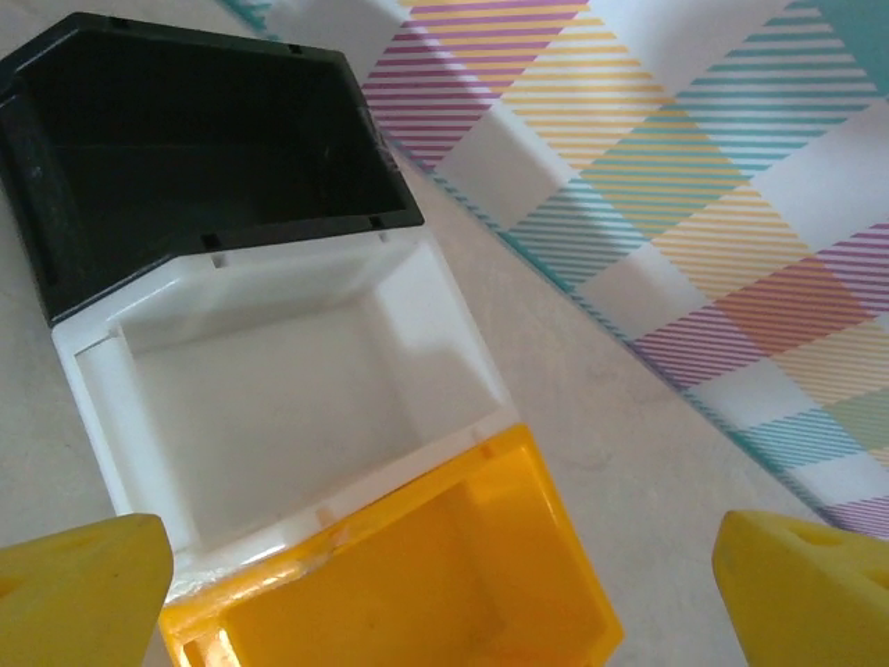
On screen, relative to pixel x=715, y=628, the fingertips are higher.
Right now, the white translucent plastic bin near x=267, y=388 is 22.8cm from the gripper tips.
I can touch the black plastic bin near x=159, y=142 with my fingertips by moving 16.1cm left, 3.5cm up and 26.3cm forward.
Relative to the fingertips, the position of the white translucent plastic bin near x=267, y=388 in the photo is higher.
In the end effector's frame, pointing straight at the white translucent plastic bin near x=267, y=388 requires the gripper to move down.
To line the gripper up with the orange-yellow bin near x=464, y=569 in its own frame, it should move 1.6cm right and 19.5cm down.
